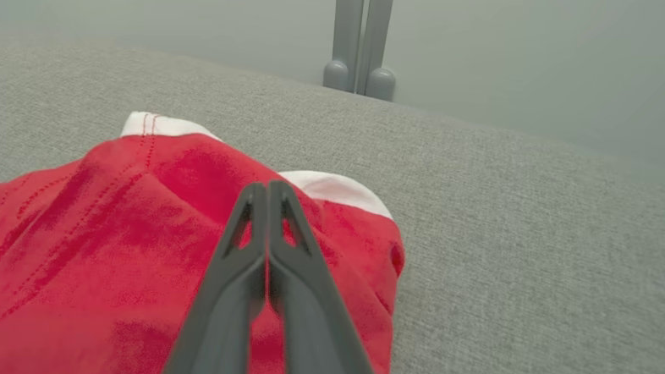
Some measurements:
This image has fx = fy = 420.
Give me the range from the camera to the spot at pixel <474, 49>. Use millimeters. 572 millimeters
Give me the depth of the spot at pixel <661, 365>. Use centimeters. 19.2 centimeters
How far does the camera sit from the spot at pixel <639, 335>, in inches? 7.9 inches
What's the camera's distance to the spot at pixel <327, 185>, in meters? 0.172 meters
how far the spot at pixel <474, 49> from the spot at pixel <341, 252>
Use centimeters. 50.1 centimeters
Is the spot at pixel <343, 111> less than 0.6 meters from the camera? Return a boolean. true
